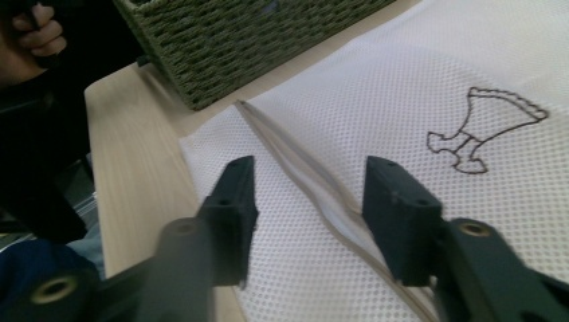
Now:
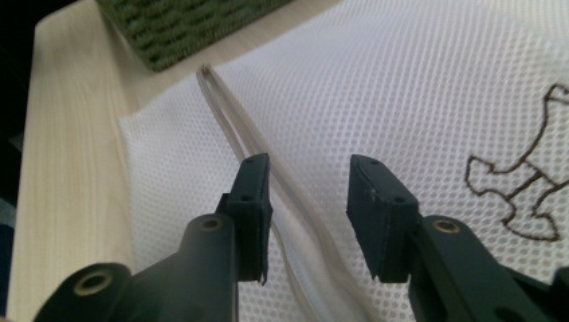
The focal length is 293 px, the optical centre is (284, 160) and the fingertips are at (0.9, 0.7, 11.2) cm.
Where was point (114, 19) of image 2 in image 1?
[172, 72]
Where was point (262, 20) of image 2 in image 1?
[274, 70]
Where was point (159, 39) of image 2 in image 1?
[200, 86]
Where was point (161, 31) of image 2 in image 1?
[203, 80]
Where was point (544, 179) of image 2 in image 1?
[473, 139]
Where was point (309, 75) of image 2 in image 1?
[316, 98]
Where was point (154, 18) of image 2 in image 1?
[199, 71]
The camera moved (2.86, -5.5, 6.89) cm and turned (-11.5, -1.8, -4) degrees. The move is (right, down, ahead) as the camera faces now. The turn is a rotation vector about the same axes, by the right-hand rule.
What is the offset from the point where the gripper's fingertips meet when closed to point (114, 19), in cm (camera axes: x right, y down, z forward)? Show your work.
Match in image 1: (172, 72)
Lens distortion: small
Corrected for the turn = (172, 72) rotated by (11.5, 1.8, 4) degrees = (182, -4)
Shift in x = 182 - 114 = 68 px
Pixels from centre = 182 - 284 = -102 px
Depth = (focal length * move right - pixels from centre * move ahead) / shift = (293 * 2.86 - (-102) * 6.89) / 68 = (837.98 - (-702.78)) / 68 = 1540.76 / 68 = 22.7 cm
Right of the camera: about -13.3 cm
Down from the camera: about -11.0 cm
Offset = (right, down, depth) - fingertips = (-13.3, -11.0, 22.7) - (0.9, 0.7, 11.2) = (-14.2, -11.7, 11.5) cm
Between the fingers? no
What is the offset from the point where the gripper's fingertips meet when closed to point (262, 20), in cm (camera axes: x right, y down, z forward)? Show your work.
Match in image 1: (274, 70)
Lens distortion: small
Corrected for the turn = (274, 70) rotated by (11.5, 1.8, 4) degrees = (292, 0)
Shift in x = 292 - 262 = 30 px
Pixels from centre = 292 - 284 = 8 px
Depth = (focal length * move right - pixels from centre * move ahead) / shift = (293 * 2.86 - 8 * 6.89) / 30 = (837.98 - 55.12) / 30 = 782.86 / 30 = 26.1 cm
Right of the camera = (x - centre x) * depth / focal length = (262 - 284) * 26.1 / 293 = -2.0 cm
Down from the camera = (y - centre y) * depth / focal length = (20 - 160) * 26.1 / 293 = -12.5 cm
Offset = (right, down, depth) - fingertips = (-2.0, -12.5, 26.1) - (0.9, 0.7, 11.2) = (-2.9, -13.2, 14.9) cm
Between the fingers? no
